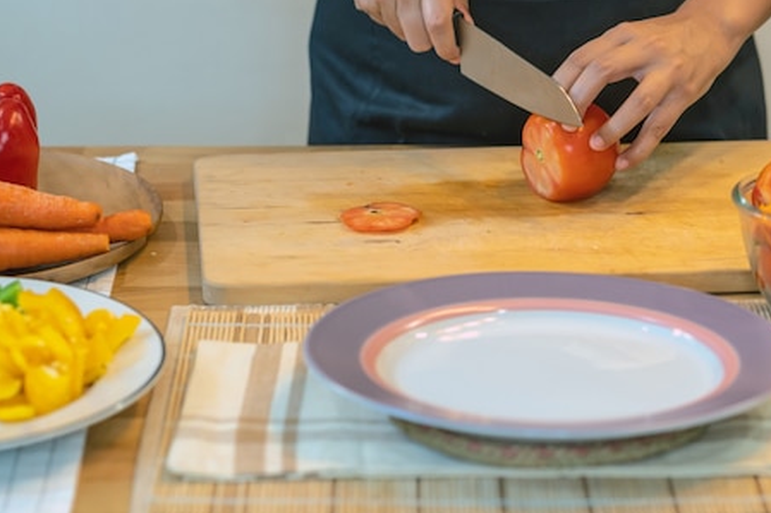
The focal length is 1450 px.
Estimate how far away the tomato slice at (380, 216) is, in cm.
135.9
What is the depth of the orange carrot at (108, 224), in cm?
131.2
